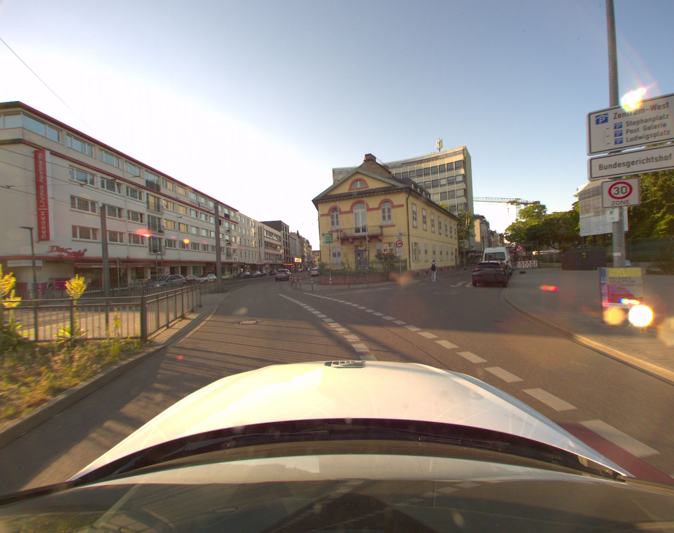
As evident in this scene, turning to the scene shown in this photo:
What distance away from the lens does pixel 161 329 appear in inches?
242

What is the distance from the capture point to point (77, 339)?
520 cm

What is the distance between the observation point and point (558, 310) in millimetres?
6974

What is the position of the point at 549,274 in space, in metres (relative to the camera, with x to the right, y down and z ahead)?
(16.33, 0.76, 19.85)

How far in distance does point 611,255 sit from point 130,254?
5178 cm

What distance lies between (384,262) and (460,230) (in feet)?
97.8

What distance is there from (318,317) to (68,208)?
30.5m

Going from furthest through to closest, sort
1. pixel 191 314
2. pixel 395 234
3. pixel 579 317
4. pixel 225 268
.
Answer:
pixel 225 268 → pixel 395 234 → pixel 191 314 → pixel 579 317

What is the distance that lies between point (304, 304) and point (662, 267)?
23.8 metres

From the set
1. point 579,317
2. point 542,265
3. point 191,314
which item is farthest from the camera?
point 542,265

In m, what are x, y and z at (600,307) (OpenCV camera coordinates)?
(7.32, 1.18, 7.14)

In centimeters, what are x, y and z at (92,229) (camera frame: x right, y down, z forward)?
(-2590, -361, 2618)

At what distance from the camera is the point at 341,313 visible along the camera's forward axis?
7.90m

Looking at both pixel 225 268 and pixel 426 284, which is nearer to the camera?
pixel 426 284

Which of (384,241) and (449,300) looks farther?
(384,241)

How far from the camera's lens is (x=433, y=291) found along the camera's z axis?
1259cm

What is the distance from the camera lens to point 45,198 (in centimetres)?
2112

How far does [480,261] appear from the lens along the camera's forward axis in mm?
14901

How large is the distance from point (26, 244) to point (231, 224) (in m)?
37.9

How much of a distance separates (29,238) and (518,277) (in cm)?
3896

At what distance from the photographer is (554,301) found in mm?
8286

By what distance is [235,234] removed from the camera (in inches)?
2320

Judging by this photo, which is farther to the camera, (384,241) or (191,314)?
(384,241)
